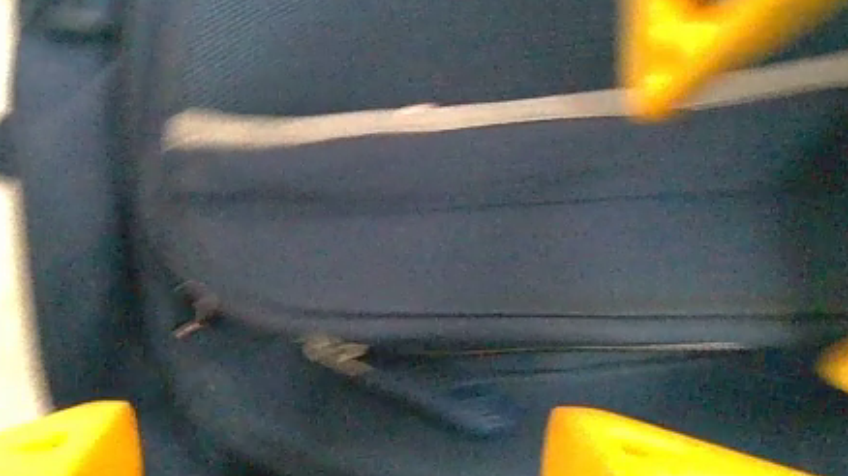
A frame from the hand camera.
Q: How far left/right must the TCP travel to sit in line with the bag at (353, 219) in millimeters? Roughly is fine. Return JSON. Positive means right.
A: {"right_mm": 3}
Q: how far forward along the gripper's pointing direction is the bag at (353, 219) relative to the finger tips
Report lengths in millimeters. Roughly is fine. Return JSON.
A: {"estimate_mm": 77}
